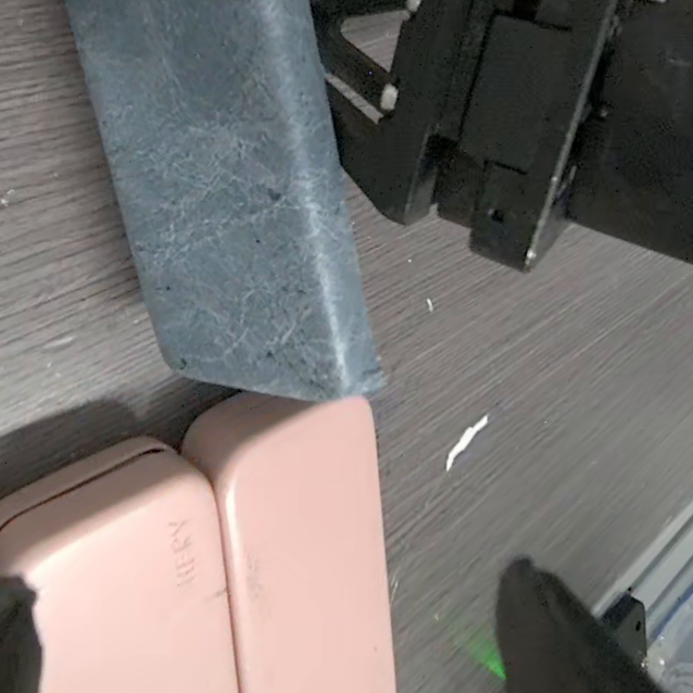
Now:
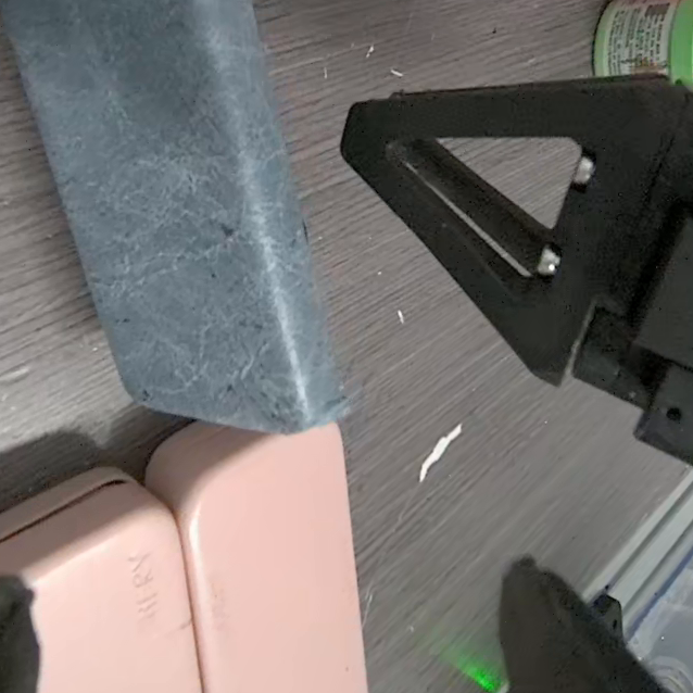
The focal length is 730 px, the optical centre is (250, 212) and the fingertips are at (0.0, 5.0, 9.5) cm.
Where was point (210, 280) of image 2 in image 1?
[254, 245]
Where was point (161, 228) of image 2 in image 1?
[208, 195]
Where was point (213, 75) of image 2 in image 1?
[267, 42]
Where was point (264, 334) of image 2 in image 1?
[306, 299]
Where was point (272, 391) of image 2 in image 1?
[311, 357]
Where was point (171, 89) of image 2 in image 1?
[224, 56]
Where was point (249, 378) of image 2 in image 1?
[288, 344]
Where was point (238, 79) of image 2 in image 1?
[290, 48]
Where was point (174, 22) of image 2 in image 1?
out of view
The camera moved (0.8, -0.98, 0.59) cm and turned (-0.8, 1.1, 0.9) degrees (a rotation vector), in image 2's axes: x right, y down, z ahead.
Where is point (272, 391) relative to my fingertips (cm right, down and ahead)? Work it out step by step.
In image 1: (311, 357)
Lens distortion: small
With the camera's turn undone = (311, 357) rotated by (0.8, -1.1, -0.9) degrees = (299, 345)
Parallax in y = 345 - 391 = -46 px
Pixels from centre = 345 - 212 = 133 px
Depth = (focal length · move down - pixels from centre · move ahead) / parallax = (730 · (-0.98) - 133 · 0.59) / (-46) = (-715.4 - 78.47) / (-46) = -793.87 / (-46) = 17.3 cm
Right of the camera ≈ 0.5 cm
Down from the camera ≈ 4.0 cm
Offset = (right, down, depth) - fingertips = (0.5, 4.0, 17.3) - (0.0, 5.0, 9.5) = (0.5, -1.0, 7.8) cm
Would the fingertips close on that exact spot? no
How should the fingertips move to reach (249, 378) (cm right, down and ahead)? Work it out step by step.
In image 1: (288, 344)
Lens distortion: small
With the camera's turn undone = (288, 344) rotated by (0.8, -1.1, -0.9) degrees = (276, 333)
Parallax in y = 333 - 378 = -45 px
Pixels from centre = 333 - 212 = 121 px
Depth = (focal length · move down - pixels from centre · move ahead) / parallax = (730 · (-0.98) - 121 · 0.59) / (-45) = (-715.4 - 71.39) / (-45) = -786.79 / (-45) = 17.5 cm
Right of the camera ≈ 0.0 cm
Down from the camera ≈ 3.7 cm
Offset = (right, down, depth) - fingertips = (0.0, 3.7, 17.5) - (0.0, 5.0, 9.5) = (0.0, -1.3, 8.0) cm
Would the fingertips close on that exact spot? no
